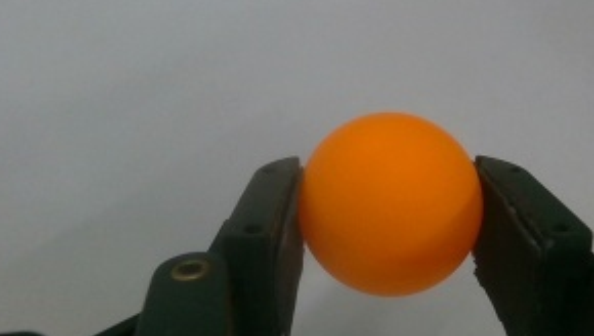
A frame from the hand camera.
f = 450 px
What's the camera's distance to the orange ball at column 388, row 203?
Answer:
Close to 70mm.
What's the camera's distance to the spot at column 394, row 306?
Answer:
Close to 168mm.
What's the camera's distance to the spot at column 250, row 306?
Answer:
Close to 75mm.
What's the camera's distance to the spot at column 547, row 95?
Answer:
Close to 236mm.
What's the camera's distance to the spot at column 201, row 113?
Answer:
Close to 203mm.
What's the camera's distance to the spot at column 486, row 250?
Answer:
Close to 84mm.
Can you tell how far the spot at column 289, row 35 is from the camera?
Answer:
234mm, roughly.
